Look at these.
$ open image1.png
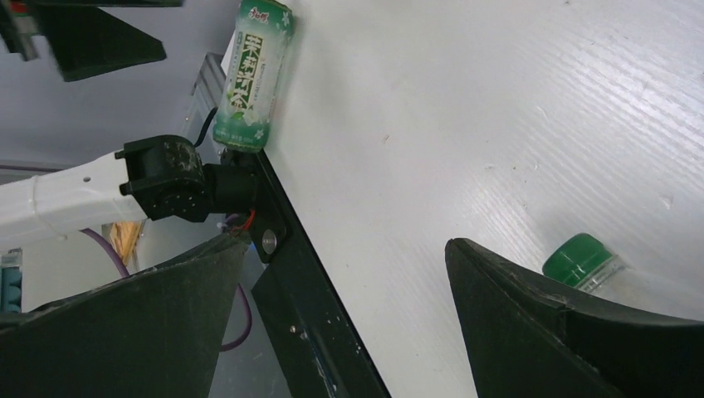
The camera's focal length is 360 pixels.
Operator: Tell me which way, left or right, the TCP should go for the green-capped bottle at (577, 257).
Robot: Right
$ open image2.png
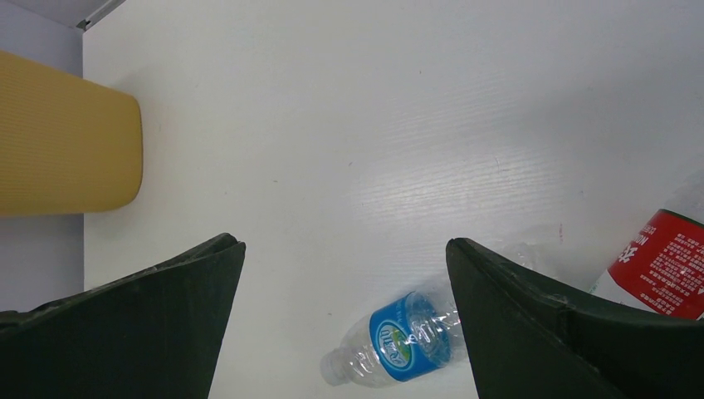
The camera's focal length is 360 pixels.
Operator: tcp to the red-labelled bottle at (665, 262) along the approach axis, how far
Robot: 2.2 cm
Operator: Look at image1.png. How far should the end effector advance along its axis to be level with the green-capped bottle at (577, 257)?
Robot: 0.9 cm
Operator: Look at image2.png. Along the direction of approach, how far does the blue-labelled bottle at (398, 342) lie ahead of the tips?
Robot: 1.3 cm
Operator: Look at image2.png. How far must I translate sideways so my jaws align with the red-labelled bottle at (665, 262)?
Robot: 18.6 cm to the right
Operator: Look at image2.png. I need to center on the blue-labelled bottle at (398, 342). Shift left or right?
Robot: Right
